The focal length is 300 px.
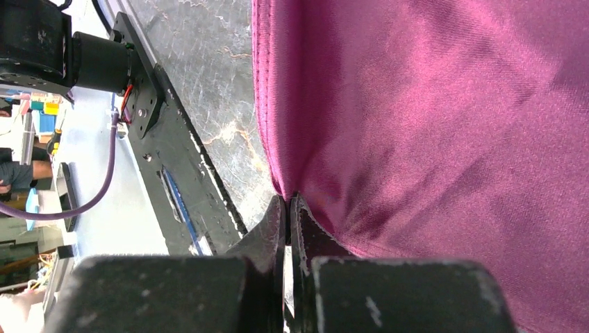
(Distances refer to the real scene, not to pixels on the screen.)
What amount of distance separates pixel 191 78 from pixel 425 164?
23.7 cm

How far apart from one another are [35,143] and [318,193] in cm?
133.3

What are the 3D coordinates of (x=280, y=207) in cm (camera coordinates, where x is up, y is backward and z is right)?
(-1.7, -12.4, -0.5)

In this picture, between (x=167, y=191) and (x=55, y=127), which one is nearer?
(x=167, y=191)

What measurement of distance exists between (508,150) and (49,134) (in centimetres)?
100.0

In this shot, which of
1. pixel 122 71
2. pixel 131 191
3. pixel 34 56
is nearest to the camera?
pixel 34 56

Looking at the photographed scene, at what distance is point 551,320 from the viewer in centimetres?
12.0

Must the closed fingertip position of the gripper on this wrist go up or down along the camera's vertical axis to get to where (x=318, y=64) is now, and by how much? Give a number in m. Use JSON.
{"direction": "up", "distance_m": 0.075}

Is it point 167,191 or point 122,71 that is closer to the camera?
point 167,191

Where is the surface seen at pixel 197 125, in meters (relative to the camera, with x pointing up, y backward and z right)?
(0.041, -0.287, -0.091)

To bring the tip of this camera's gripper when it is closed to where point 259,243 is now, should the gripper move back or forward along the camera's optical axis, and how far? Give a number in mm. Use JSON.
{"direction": "back", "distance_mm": 63}

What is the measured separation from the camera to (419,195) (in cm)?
15.3

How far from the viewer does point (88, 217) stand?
54.2cm

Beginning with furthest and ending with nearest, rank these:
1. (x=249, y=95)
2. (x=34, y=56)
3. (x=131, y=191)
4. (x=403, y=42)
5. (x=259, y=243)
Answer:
1. (x=131, y=191)
2. (x=34, y=56)
3. (x=249, y=95)
4. (x=403, y=42)
5. (x=259, y=243)

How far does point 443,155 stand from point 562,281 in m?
0.07

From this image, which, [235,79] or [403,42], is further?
[235,79]

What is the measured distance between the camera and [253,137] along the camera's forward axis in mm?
230

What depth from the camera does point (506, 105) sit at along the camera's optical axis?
129 millimetres

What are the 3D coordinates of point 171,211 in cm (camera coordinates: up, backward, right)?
(-4.6, -31.4, -12.7)

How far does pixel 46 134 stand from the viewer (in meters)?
0.79

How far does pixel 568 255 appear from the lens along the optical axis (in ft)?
0.39

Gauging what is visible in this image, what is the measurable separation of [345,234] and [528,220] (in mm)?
86

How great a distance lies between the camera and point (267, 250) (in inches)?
3.21

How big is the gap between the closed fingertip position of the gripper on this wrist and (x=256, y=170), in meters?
0.08

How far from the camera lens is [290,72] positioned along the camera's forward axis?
142 millimetres

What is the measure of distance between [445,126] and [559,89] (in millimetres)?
43

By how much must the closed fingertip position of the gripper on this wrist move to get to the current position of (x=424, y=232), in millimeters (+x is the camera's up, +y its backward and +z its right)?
(-16, -3, 68)
